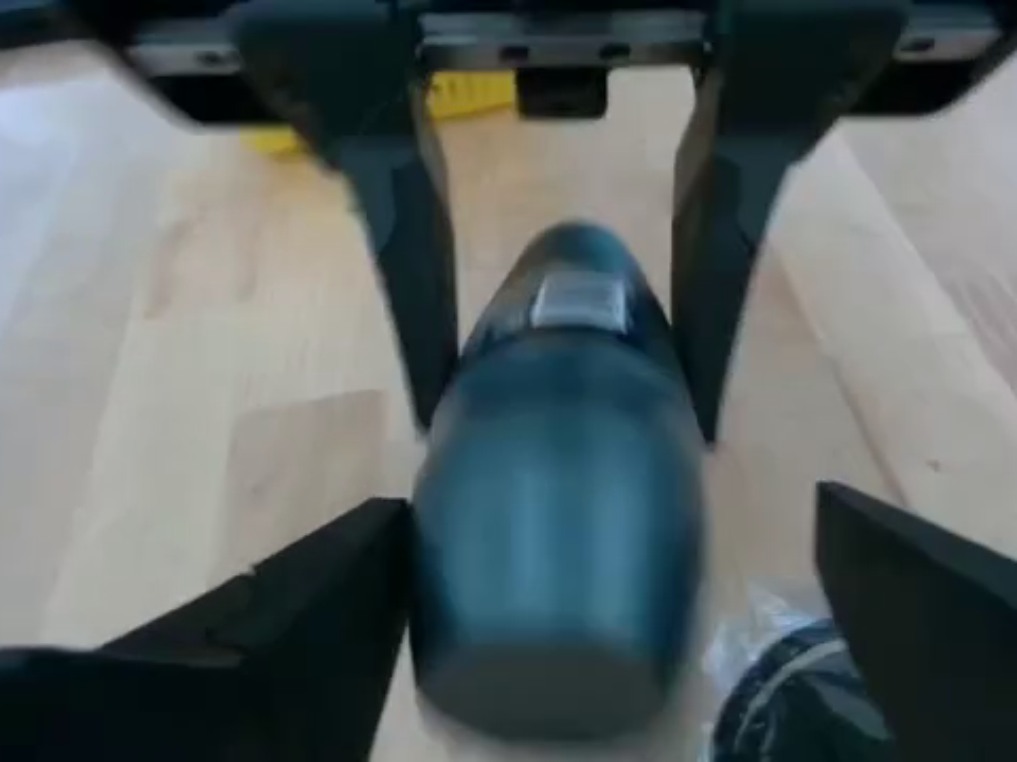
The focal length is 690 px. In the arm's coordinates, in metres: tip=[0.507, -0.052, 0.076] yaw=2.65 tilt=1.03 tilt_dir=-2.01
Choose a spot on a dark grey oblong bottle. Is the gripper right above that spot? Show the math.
Dark grey oblong bottle: pixel (560, 490)
Where the gripper would land: (613, 508)
Offset right in the picture ≈ -0.007 m
Offset up in the picture ≈ -0.008 m, ignoring height (the point only appears above the landing spot because of the viewpoint)
Picture right, in the arm's axes = (cos(yaw), sin(yaw)) = (cos(2.65), sin(2.65)) = (-0.882, 0.472)
Picture up, in the arm's axes = (-sin(yaw), cos(yaw)) = (-0.472, -0.882)
Move = offset right * picture right + offset up * picture up = -0.007 * (-0.882, 0.472) + (-0.008) * (-0.472, -0.882) = (0.010, 0.004) m
Goal = tip + move = (0.507, -0.052) + (0.010, 0.004) = (0.517, -0.048) m
Distance to move = sqrt(0.010^2 + 0.004^2) = 0.011 m
Lined up (within 0.02 m)? 0.011 < 0.02, so yes
